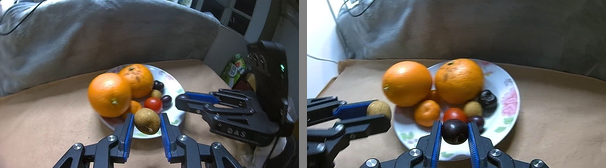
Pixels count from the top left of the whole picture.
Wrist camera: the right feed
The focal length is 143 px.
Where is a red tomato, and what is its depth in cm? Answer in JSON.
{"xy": [454, 115], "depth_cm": 17.1}
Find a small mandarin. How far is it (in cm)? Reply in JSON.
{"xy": [427, 112], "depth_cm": 18.2}
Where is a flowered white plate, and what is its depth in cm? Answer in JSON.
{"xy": [510, 91], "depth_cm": 18.3}
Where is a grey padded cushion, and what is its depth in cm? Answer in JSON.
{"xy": [498, 13], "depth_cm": 17.9}
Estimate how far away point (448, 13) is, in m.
0.204
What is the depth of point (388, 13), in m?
0.245
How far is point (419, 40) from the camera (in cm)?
25.5
